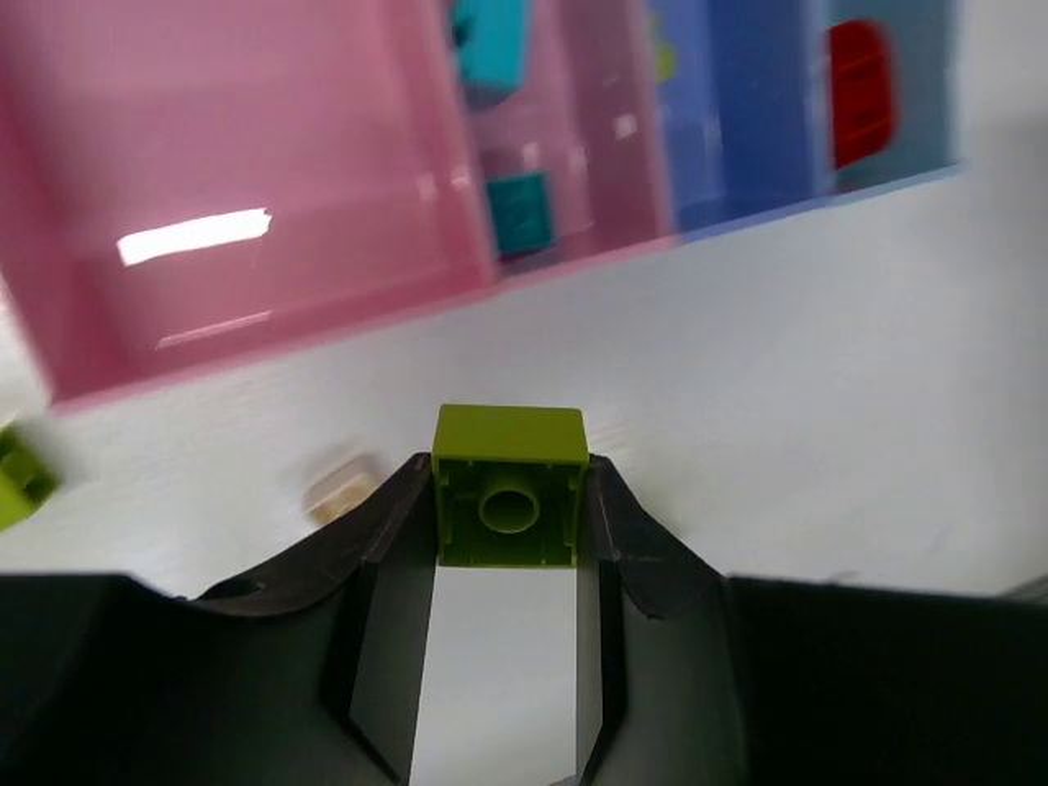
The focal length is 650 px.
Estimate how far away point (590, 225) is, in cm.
30.9
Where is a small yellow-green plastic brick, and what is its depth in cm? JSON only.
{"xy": [511, 465], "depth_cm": 13.4}
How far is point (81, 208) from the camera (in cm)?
24.1
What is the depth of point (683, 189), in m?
0.318
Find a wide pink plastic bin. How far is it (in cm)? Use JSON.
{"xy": [238, 179], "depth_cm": 25.7}
